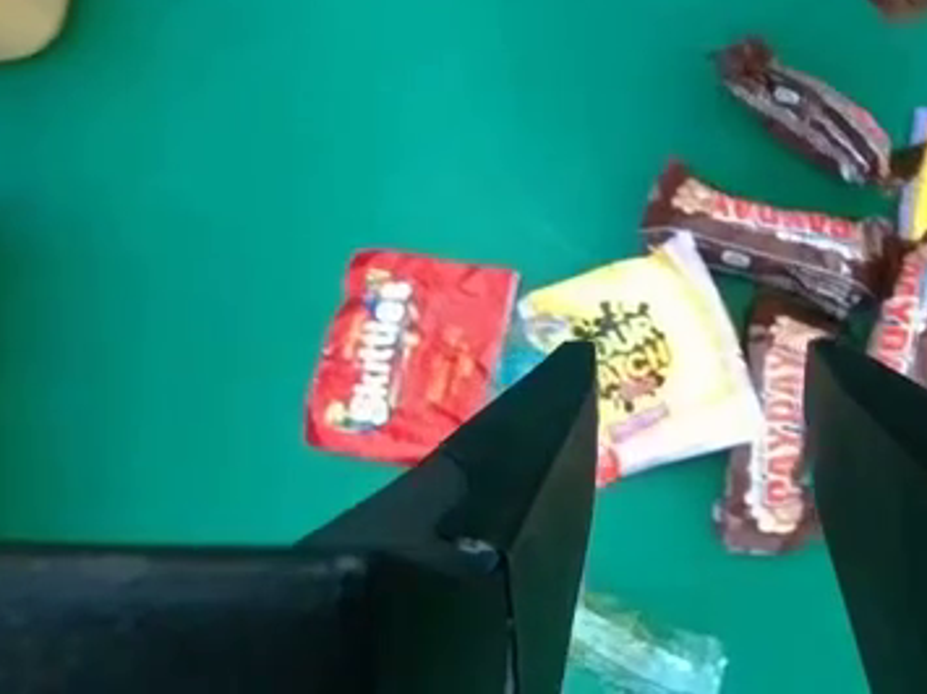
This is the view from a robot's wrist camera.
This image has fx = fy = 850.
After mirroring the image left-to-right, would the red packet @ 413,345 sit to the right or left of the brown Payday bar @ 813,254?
right

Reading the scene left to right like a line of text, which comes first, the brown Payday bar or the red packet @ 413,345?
the red packet

